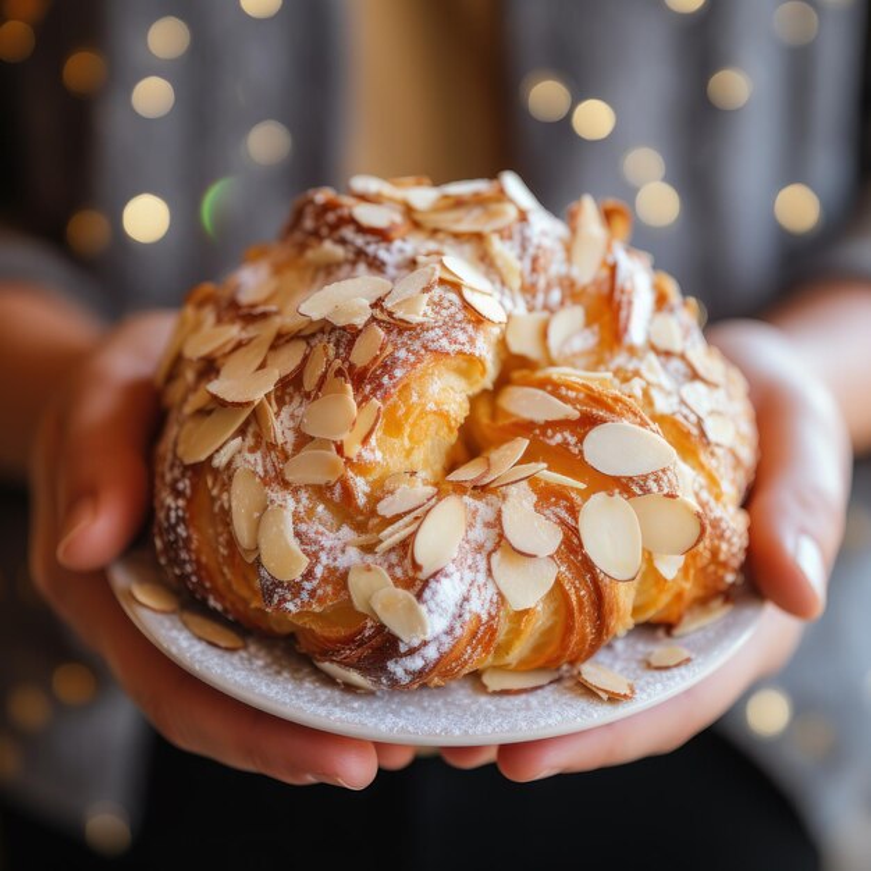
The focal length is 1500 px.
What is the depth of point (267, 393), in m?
0.367
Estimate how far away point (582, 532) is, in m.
0.355
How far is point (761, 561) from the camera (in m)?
0.387
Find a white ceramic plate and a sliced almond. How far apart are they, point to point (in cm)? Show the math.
White ceramic plate: pixel (432, 706), depth ≈ 35.1 cm
Sliced almond: pixel (626, 450), depth ≈ 35.7 cm
Gap across the image ≈ 7.6 cm
Depth gap = 35.7 - 35.1 = 0.6 cm
Distance = √(gap across the image² + depth gap²) = √(7.6² + 0.6²) = 7.6 cm
